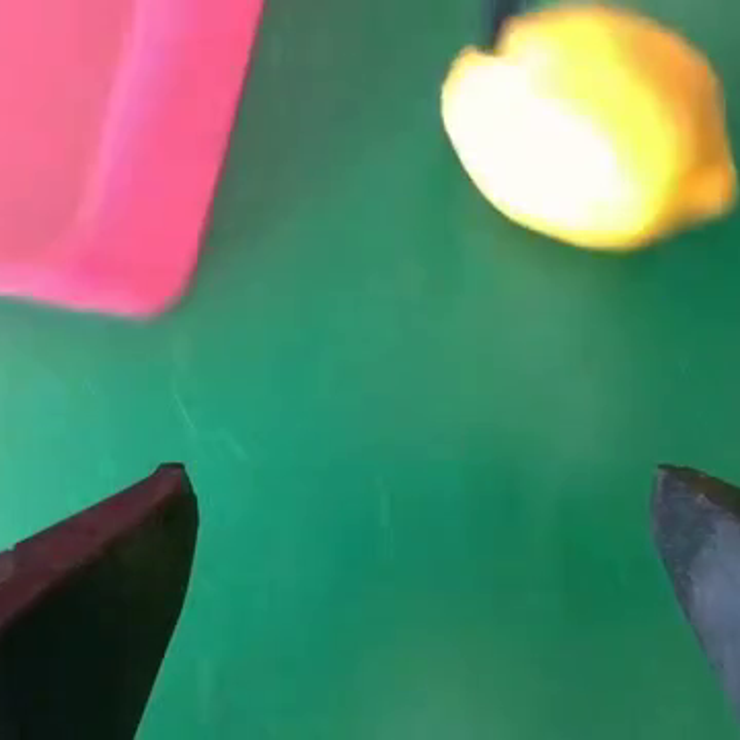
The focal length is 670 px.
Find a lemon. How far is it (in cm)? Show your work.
Location: (588, 128)
Edges: (461, 162), (723, 93)
Apparent size = √((723 − 461)² + (162 − 93)²) = 271 px
Actual size ≈ 5.9 cm
Depth = focal length × actual size / apparent size = 670 × 5.9 / 271 = 14.6 cm
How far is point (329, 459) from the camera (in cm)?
19.2
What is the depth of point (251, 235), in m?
0.20
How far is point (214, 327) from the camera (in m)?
0.20
